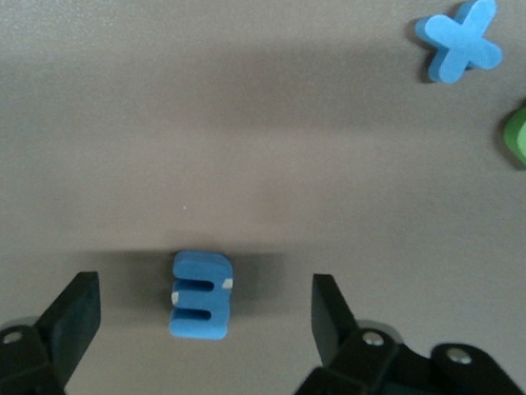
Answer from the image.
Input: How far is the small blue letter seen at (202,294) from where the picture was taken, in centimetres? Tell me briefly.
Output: 16.4 cm or so.
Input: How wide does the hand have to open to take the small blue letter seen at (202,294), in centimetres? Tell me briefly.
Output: 2.4 cm, roughly.
